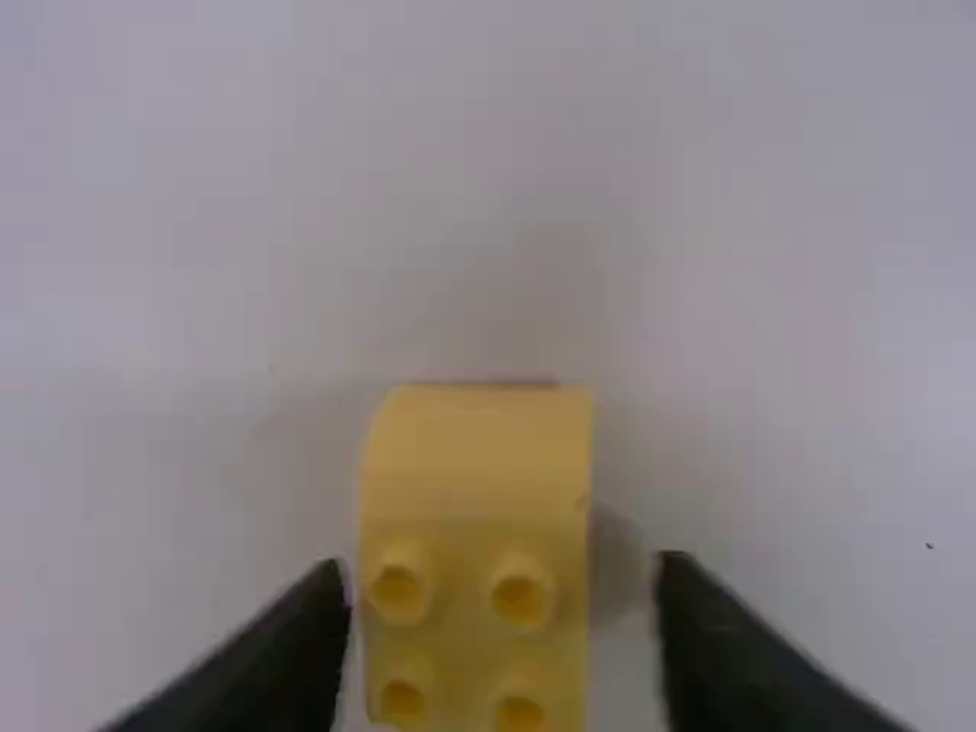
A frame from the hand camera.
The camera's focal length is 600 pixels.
### How much should the claw move across and up or down to aim at the yellow block @ column 475, row 458?
Left: 0.3 centimetres / up: 3.3 centimetres.

### Guess how far the yellow block @ column 475, row 458 is from the lens.
About 6.9 centimetres.

